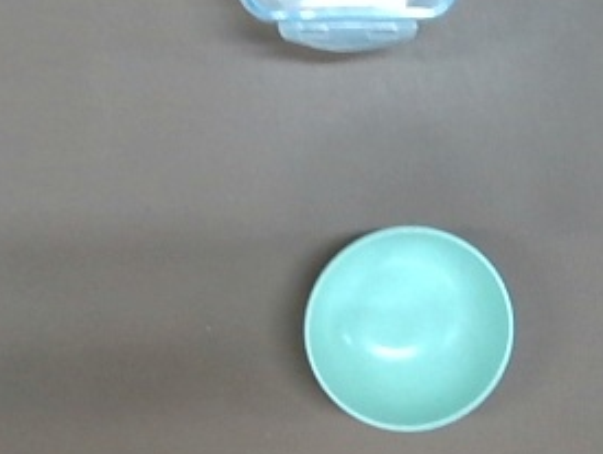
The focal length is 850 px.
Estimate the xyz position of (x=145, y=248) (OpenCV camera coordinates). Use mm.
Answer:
(-109, 15, 591)

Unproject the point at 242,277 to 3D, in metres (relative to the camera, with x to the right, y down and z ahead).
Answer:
(-0.042, 0.035, 0.595)

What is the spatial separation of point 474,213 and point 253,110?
0.17 metres

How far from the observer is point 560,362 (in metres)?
0.61

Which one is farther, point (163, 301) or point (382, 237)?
point (163, 301)

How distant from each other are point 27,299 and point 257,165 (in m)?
0.19

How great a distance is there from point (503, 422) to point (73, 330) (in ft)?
1.03

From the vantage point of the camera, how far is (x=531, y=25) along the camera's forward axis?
58.0cm

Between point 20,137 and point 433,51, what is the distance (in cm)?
28.8

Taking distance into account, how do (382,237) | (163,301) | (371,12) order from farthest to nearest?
(163,301) > (382,237) > (371,12)

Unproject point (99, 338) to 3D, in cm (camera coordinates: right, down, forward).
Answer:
(-14.4, 8.0, 59.7)

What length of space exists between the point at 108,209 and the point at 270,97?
13.7cm

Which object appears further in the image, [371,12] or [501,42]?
[501,42]

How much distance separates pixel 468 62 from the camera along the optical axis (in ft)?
1.91

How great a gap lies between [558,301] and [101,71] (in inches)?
13.95

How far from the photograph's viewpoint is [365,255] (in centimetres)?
56.9

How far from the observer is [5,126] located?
57.8 cm

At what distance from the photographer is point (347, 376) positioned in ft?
1.90

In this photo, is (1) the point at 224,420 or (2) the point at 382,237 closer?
(2) the point at 382,237

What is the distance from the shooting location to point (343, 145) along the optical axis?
589 millimetres

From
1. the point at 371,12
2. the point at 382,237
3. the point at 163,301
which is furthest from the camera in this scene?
the point at 163,301

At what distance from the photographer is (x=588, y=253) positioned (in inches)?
23.56

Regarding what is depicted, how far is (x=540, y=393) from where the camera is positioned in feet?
1.99
